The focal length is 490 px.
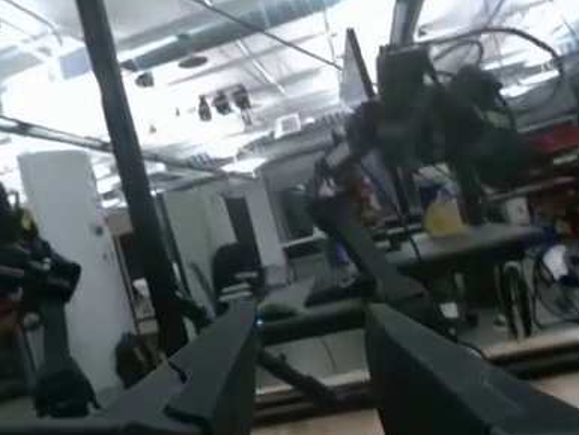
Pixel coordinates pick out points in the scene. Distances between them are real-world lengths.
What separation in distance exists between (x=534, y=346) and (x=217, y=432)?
2.733 ft

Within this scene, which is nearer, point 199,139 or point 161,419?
point 161,419

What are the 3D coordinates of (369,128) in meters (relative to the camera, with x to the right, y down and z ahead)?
(0.103, -0.116, 0.650)

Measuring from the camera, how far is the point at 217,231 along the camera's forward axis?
15.968 feet

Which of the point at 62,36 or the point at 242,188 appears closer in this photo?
the point at 62,36

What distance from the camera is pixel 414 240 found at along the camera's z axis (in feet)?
4.780

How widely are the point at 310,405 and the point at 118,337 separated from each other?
414.9cm

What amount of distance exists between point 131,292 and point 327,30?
3.026 metres

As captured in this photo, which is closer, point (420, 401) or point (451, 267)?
point (420, 401)

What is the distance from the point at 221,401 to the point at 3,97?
5.104m

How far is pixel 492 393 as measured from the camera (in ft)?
0.215

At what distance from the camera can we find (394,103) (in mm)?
599

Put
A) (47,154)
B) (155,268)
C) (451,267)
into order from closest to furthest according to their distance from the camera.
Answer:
(155,268) → (451,267) → (47,154)

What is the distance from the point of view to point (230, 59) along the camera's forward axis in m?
4.931

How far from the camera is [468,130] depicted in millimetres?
507

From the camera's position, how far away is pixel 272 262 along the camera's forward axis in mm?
5061

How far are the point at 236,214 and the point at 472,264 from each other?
3.997 m

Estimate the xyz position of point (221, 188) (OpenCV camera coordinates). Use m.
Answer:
(-0.703, -0.292, 5.039)

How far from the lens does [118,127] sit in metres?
0.769

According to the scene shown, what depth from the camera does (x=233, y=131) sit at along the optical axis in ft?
16.895

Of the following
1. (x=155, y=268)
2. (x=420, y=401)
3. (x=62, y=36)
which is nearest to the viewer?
(x=420, y=401)

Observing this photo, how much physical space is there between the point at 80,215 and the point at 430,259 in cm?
398.3

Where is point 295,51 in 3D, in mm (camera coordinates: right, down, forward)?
(53, -1624, 4872)
